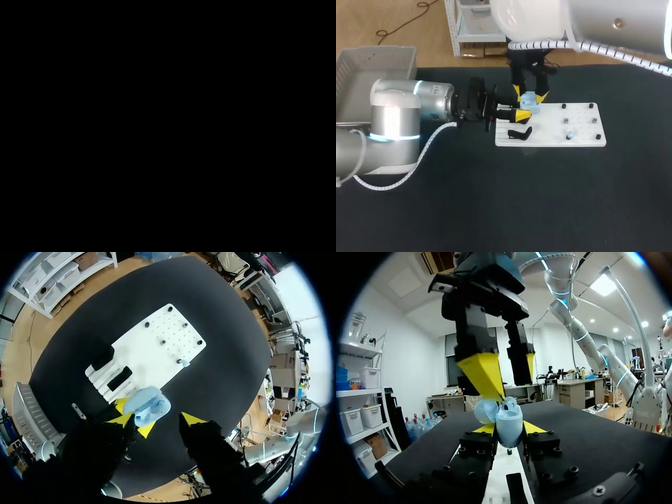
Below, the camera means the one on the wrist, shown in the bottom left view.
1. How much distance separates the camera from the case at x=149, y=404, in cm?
I'd estimate 11.9 centimeters.
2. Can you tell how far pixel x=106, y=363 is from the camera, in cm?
Looks like 22.7 centimeters.
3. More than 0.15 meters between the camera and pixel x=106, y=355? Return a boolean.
true
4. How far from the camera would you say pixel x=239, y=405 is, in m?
It's about 0.321 meters away.
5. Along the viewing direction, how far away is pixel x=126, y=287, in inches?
Approximately 9.8 inches.
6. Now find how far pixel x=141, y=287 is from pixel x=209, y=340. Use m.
It comes to 0.258 meters.
